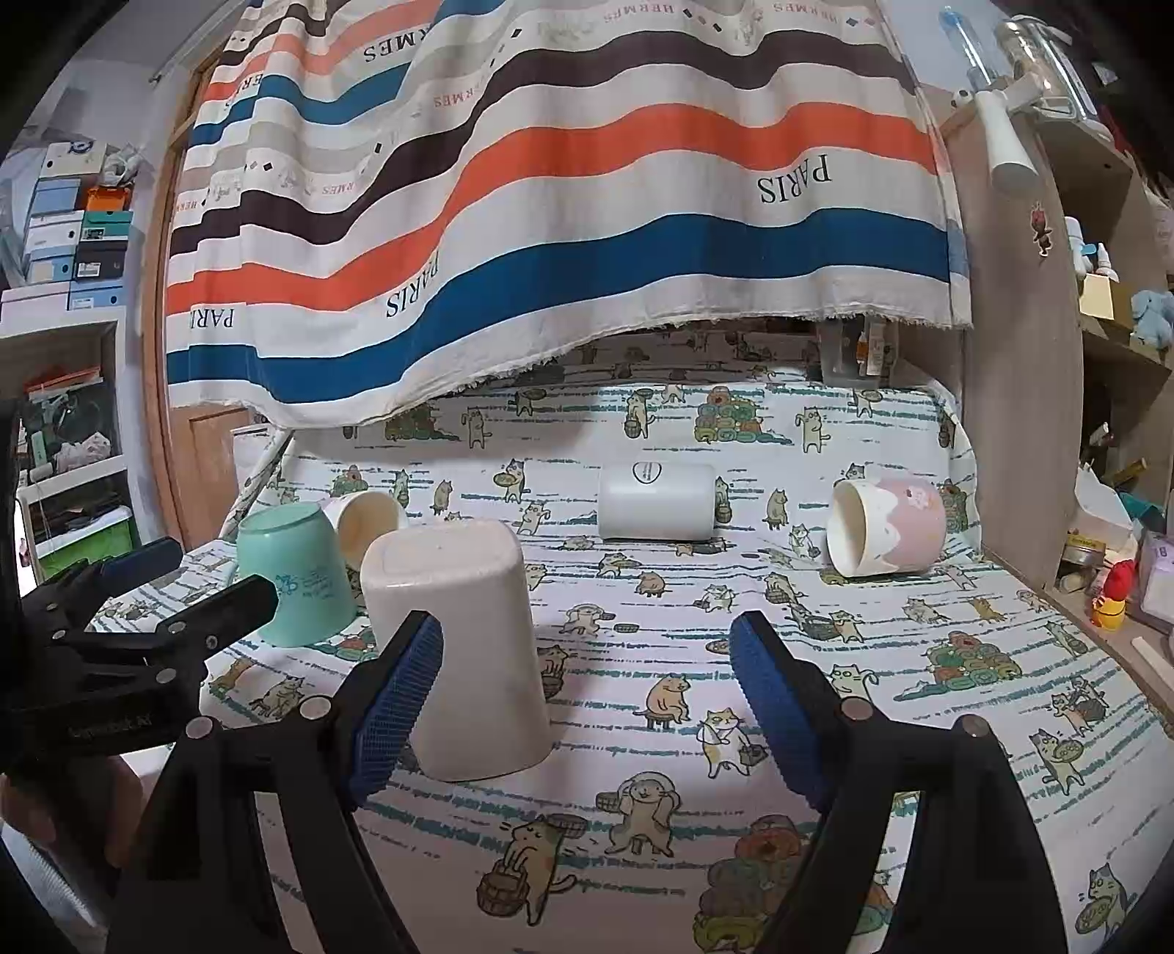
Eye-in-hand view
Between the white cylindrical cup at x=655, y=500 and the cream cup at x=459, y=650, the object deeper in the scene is the white cylindrical cup.
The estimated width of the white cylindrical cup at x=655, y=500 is 7.7 cm.
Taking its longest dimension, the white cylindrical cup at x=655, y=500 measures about 11.1 cm.
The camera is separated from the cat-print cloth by 17.9 cm.
